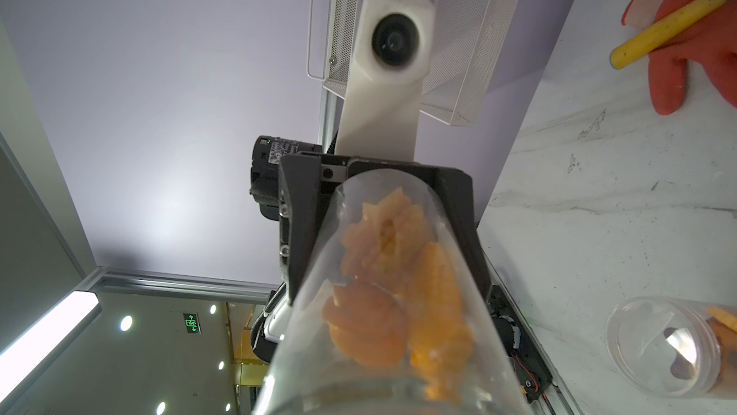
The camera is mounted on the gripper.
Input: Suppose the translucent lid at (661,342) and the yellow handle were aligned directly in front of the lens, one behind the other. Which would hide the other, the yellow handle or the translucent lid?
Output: the translucent lid
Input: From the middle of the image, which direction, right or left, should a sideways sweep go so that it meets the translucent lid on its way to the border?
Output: right
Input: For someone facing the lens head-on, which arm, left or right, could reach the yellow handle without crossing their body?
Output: left
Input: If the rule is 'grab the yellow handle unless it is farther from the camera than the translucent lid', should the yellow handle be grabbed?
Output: no
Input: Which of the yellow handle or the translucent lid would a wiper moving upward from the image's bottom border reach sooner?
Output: the translucent lid
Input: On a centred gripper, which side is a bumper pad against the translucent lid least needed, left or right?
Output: left
